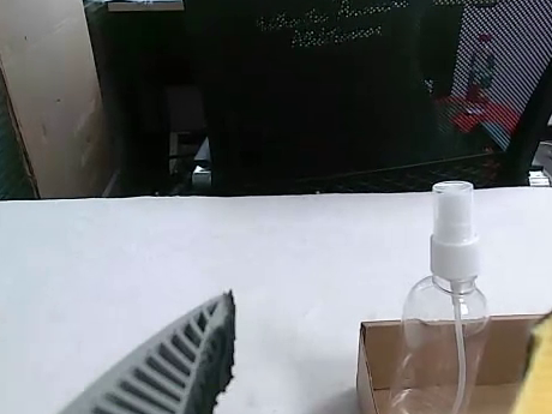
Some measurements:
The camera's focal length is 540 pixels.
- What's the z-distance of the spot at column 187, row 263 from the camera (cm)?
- 52.0 centimetres
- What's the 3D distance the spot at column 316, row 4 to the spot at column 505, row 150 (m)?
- 0.352 metres
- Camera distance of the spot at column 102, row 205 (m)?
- 0.602 metres
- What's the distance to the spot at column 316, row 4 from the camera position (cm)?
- 63.3 centimetres
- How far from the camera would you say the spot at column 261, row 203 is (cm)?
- 60.8 centimetres
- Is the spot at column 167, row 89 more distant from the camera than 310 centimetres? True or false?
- false
